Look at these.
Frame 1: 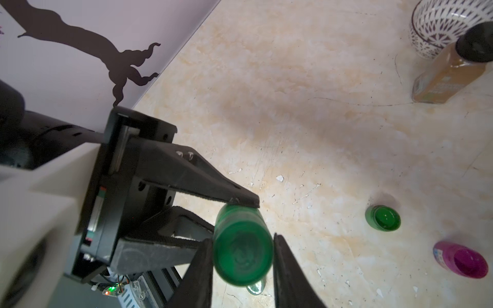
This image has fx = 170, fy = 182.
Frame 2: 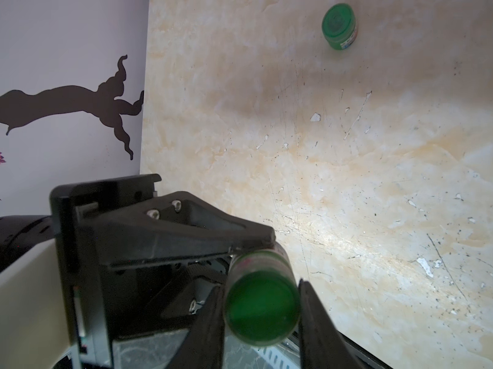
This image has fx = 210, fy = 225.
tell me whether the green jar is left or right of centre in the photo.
right

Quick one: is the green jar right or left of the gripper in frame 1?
right

